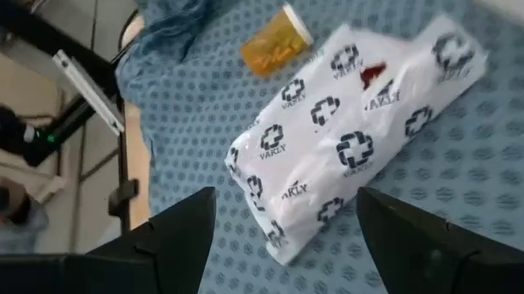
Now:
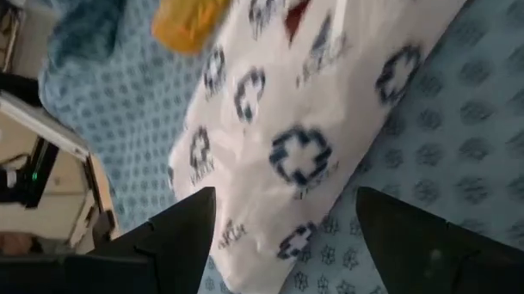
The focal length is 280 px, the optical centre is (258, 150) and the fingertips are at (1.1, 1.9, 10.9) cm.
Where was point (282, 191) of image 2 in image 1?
[338, 168]
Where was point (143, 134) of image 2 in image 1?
[195, 124]
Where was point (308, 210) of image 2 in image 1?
[346, 188]
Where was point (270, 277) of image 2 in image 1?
[306, 230]
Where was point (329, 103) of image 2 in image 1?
[380, 124]
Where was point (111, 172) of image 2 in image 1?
[157, 147]
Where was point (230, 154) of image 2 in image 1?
[301, 143]
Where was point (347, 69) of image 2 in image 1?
[395, 109]
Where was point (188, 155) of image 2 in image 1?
[259, 141]
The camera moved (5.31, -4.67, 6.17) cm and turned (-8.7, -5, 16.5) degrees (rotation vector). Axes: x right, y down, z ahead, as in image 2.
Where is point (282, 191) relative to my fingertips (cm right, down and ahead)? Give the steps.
Match in image 1: (338, 168)
Lens distortion: small
With the camera's turn undone = (338, 168) rotated by (8.7, 5, -16.5) degrees = (361, 98)
Parallax in y = 98 - 191 = -93 px
Pixels from centre = 98 - 150 = -52 px
Depth = (focal length · move down - pixels from centre · move ahead) / parallax = (280 · (-4.67) - (-52) · 6.17) / (-93) = (-1307.6 - (-320.84)) / (-93) = -986.76 / (-93) = 10.6 cm
Right of the camera = (x - centre x) · depth / focal length = (282 - 258) · 10.6 / 280 = 0.9 cm
Down from the camera = (y - centre y) · depth / focal length = (191 - 150) · 10.6 / 280 = 1.6 cm
From the fingertips = (right, down, depth) - fingertips = (0.9, 1.6, 10.6) - (1.1, 1.9, 10.9) = (-0.2, -0.3, -0.3) cm
Between the fingers? yes
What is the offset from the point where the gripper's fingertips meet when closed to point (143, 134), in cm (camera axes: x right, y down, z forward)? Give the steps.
Match in image 1: (195, 124)
Lens distortion: small
With the camera's turn undone = (195, 124) rotated by (8.7, 5, -16.5) degrees = (208, 97)
Parallax in x = 208 - 143 = 65 px
Pixels from centre = 208 - 258 = -50 px
Depth = (focal length · move right - pixels from centre · move ahead) / parallax = (280 · 5.31 - (-50) · 6.17) / 65 = (1486.8 - (-308.5)) / 65 = 1795.3 / 65 = 27.6 cm
Right of the camera = (x - centre x) · depth / focal length = (143 - 258) · 27.6 / 280 = -11.3 cm
Down from the camera = (y - centre y) · depth / focal length = (134 - 150) · 27.6 / 280 = -1.6 cm
From the fingertips = (right, down, depth) - fingertips = (-11.3, -1.6, 27.6) - (1.1, 1.9, 10.9) = (-12.4, -3.5, 16.7) cm
Between the fingers? no
